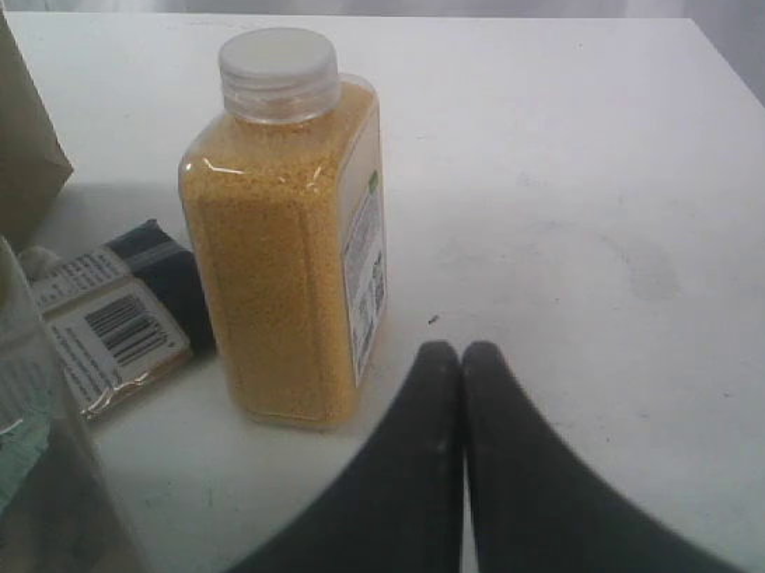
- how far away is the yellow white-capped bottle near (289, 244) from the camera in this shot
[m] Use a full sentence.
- The yellow white-capped bottle near (289, 244) lies at roughly 0.241 metres from the camera.
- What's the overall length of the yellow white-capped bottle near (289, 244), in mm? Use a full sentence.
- The actual length of the yellow white-capped bottle near (289, 244) is close to 165 millimetres.
